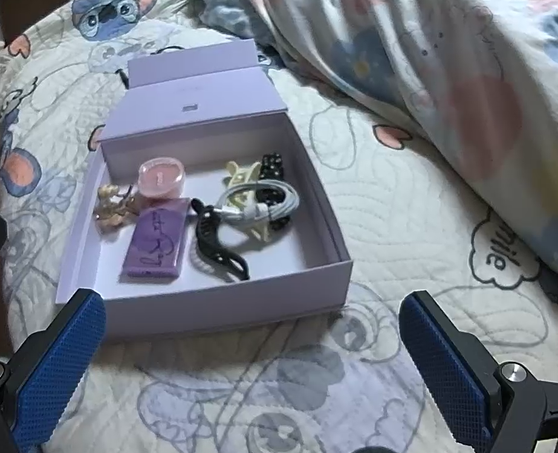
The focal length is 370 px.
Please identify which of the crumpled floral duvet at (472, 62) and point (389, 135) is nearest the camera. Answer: the crumpled floral duvet at (472, 62)
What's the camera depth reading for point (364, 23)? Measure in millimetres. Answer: 488 mm
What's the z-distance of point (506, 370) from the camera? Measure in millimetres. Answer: 71 mm
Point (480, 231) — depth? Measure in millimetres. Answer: 367 mm
